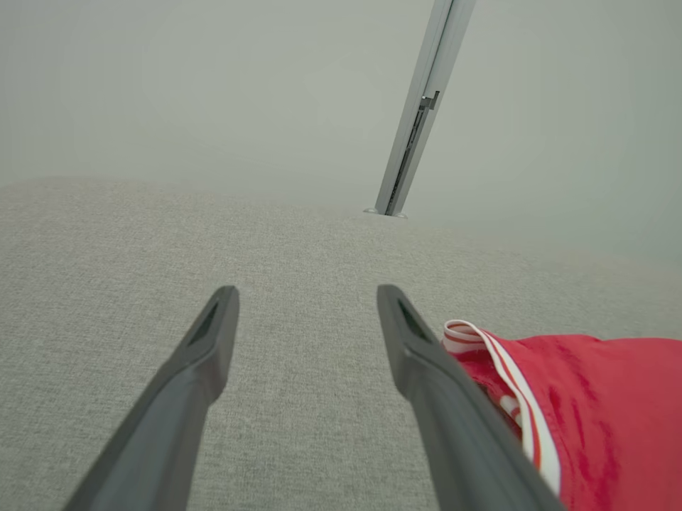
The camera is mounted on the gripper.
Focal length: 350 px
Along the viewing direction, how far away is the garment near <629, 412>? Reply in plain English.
The garment near <629, 412> sits about 19.7 centimetres away.
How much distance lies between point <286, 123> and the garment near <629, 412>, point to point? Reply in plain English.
It comes to 71.9 centimetres.
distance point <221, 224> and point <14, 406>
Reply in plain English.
Looks like 23.5 centimetres.
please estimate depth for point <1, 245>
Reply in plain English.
Looks like 26.5 centimetres.
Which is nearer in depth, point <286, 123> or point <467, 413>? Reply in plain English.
Going with point <467, 413>.
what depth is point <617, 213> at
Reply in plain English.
It's 91.7 centimetres away.
